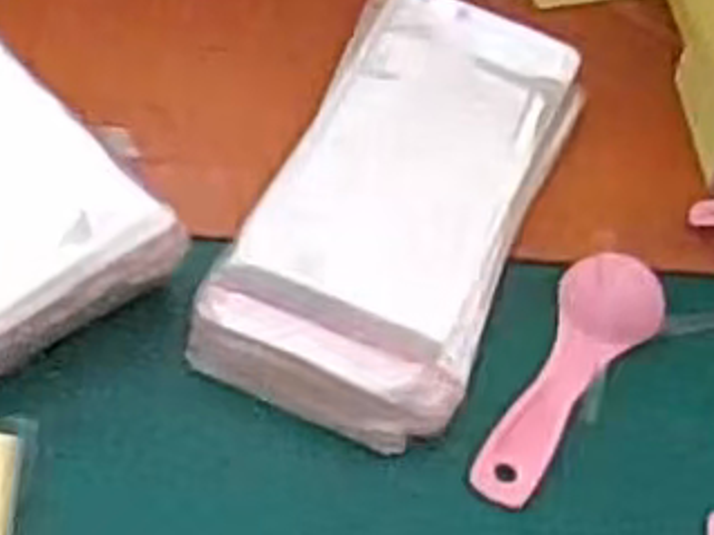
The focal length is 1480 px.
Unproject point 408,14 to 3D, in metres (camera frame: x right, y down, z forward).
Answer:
(0.020, -0.097, 0.572)

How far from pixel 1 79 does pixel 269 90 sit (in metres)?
0.114

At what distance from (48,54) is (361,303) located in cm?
16.8

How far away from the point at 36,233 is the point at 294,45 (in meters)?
0.171

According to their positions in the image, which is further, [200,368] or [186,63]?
[186,63]

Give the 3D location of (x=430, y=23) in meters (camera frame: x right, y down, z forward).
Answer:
(0.028, -0.093, 0.571)

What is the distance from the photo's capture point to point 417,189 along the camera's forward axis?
517mm

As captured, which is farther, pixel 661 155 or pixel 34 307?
pixel 661 155

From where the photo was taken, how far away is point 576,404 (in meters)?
0.484

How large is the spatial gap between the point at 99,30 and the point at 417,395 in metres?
0.207

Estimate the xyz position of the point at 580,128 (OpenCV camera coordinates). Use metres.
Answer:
(0.085, -0.053, 0.572)

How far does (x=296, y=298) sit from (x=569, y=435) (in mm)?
99

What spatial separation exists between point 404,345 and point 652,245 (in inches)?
4.62

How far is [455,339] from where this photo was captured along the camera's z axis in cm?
48.3

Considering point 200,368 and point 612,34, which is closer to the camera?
point 200,368

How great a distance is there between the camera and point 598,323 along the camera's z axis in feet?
1.647

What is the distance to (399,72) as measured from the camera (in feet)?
1.806

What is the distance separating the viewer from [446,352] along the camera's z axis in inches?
18.84

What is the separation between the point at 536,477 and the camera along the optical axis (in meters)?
0.468

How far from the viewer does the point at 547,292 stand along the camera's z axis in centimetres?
51.6

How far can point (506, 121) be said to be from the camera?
54.2 centimetres
